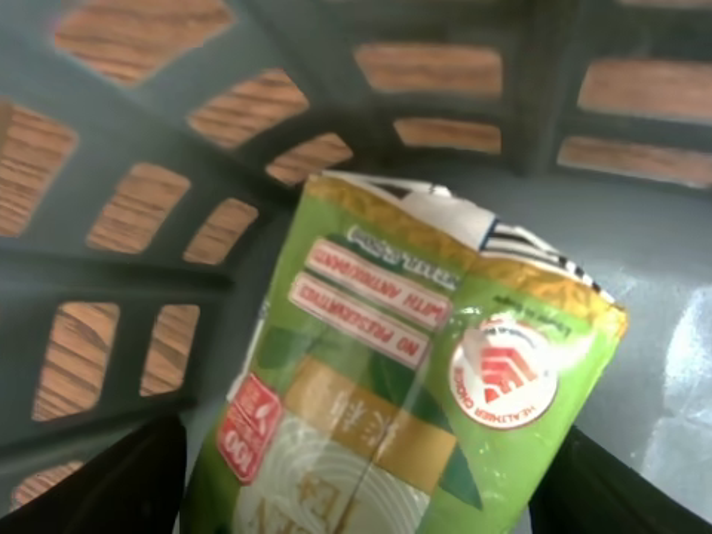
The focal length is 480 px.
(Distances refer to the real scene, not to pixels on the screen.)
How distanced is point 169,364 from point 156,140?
53 millimetres

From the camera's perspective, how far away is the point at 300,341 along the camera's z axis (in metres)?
0.067

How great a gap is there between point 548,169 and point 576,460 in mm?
52

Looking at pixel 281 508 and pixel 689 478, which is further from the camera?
pixel 689 478

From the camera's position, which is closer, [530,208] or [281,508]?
[281,508]

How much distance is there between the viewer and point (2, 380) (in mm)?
73

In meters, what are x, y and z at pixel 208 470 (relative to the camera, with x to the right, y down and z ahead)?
(-0.022, 0.031, 0.072)

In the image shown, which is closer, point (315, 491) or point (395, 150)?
point (315, 491)

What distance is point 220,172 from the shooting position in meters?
0.093

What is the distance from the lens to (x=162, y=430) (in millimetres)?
84

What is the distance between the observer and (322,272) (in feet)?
0.220

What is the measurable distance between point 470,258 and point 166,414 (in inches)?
3.29

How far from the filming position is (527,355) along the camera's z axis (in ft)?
0.206

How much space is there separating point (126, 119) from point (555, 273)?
0.213ft

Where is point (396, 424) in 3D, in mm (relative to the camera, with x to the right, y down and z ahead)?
(5, 21, 64)

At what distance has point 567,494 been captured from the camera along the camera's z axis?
0.220 ft

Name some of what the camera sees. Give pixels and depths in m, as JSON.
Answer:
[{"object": "green packet", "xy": [420, 370], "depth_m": 0.064}]

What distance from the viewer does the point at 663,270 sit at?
95mm
